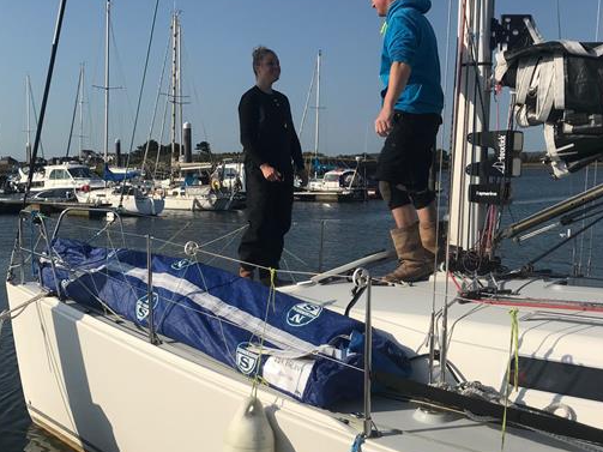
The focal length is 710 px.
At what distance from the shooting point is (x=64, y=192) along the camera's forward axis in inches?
1689

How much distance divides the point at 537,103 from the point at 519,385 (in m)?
1.43

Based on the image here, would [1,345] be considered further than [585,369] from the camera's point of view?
Yes

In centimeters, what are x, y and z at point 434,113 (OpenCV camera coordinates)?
(86, -73, 462)

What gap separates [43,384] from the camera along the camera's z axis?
577 centimetres

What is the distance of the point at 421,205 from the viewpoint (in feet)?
15.5

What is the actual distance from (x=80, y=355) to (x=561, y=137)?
11.4ft

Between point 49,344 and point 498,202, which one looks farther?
point 49,344

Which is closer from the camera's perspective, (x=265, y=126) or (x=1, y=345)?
(x=265, y=126)

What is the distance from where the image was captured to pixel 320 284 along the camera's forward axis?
5.04m

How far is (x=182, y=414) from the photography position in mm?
4024

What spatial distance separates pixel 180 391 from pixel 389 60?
238 centimetres

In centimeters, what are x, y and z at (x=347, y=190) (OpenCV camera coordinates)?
(323, -256, 5068)

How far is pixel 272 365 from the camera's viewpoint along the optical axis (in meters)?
3.62

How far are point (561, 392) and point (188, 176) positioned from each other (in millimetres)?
43477

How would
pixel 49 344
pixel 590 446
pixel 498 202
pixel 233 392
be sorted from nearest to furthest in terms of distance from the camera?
1. pixel 590 446
2. pixel 233 392
3. pixel 498 202
4. pixel 49 344

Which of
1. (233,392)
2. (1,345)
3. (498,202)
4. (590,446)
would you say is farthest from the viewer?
(1,345)

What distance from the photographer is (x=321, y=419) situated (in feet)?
10.6

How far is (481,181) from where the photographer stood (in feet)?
14.3

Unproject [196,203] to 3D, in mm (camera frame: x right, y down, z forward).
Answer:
(-5943, -1279, 39669)

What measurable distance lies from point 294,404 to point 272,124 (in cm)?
278

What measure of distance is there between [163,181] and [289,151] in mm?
39909

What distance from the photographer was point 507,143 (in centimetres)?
426
